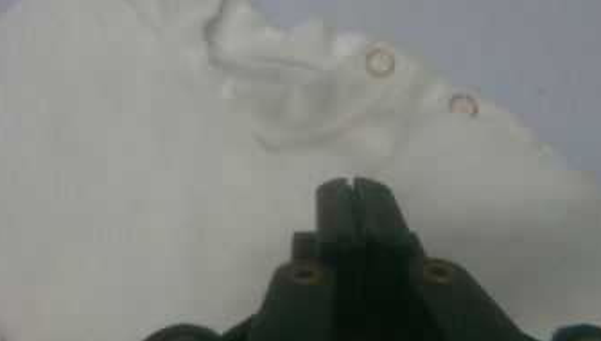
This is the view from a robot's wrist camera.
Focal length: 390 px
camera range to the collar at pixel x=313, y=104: 6 inches.
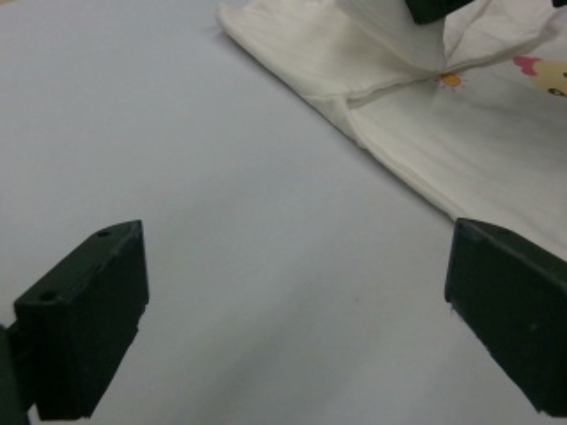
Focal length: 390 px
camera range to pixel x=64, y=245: 7 inches.
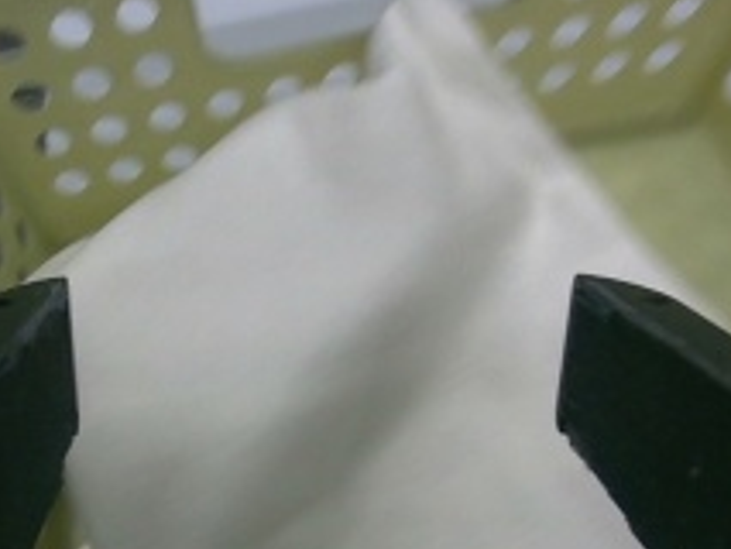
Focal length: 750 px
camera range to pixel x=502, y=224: 7 inches.
